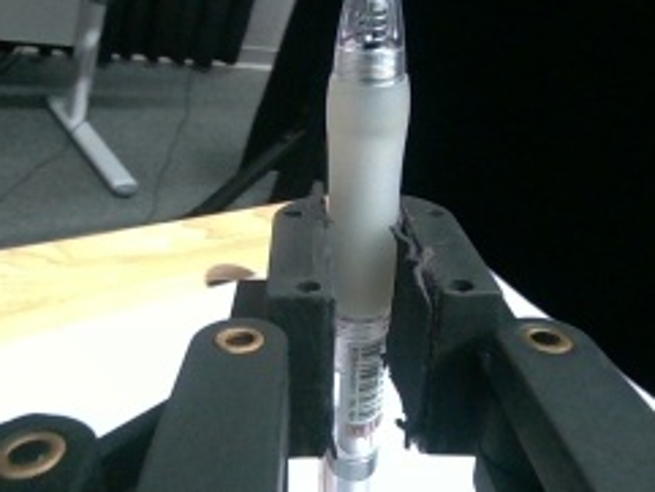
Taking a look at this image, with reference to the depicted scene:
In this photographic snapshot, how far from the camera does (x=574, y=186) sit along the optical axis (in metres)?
1.151

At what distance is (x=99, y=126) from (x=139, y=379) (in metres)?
1.626

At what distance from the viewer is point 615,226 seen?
1.116m

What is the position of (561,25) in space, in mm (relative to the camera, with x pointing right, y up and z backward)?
(439, 416, -1117)

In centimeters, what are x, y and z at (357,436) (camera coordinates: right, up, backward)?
(0.5, -3.5, -10.9)

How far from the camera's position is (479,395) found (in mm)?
78

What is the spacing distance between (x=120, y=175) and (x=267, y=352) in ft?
5.191

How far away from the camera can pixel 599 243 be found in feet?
3.737

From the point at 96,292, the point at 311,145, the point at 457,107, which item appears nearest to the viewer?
the point at 96,292

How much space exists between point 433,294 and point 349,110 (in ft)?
0.101

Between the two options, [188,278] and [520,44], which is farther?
[520,44]

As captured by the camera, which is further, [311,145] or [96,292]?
[311,145]

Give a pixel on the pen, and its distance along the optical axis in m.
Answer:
[362,148], 0.090 m

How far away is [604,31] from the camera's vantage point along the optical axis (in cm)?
107.2

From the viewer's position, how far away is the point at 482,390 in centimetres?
7.8

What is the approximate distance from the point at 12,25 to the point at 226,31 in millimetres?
1076

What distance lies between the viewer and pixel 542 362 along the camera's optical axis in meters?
0.068

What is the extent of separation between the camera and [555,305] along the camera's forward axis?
121.1 centimetres
